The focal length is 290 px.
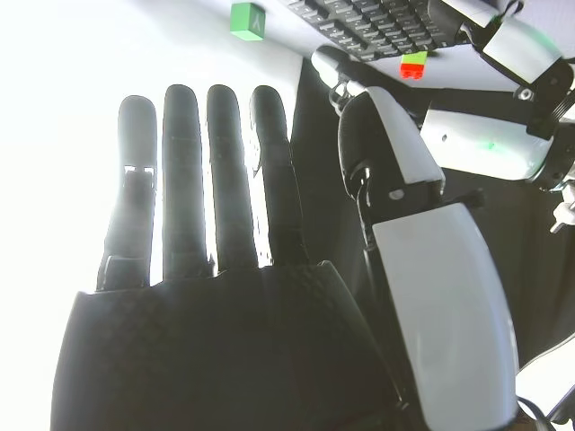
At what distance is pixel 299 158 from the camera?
1.879 ft

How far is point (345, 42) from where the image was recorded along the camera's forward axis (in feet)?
0.963

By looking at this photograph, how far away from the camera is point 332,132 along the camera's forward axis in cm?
59.2

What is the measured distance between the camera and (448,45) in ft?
0.923

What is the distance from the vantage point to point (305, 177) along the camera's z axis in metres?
0.586
